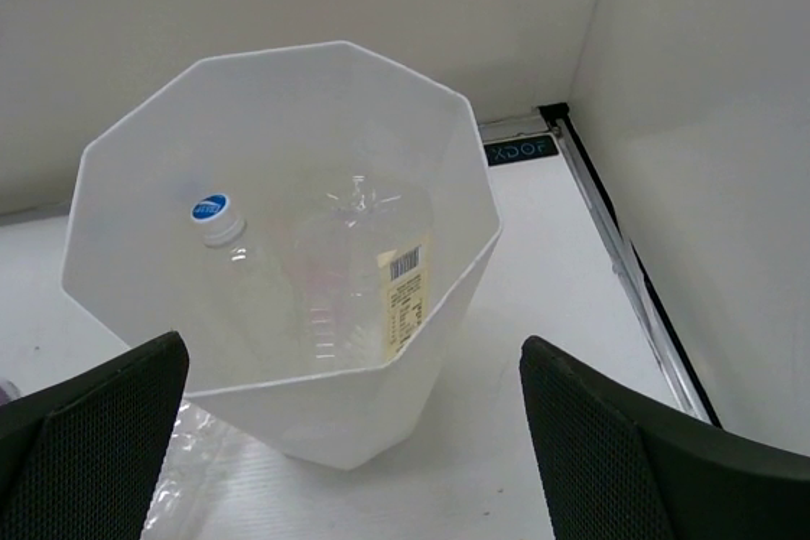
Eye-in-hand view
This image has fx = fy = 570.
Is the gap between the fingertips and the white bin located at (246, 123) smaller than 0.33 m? Yep
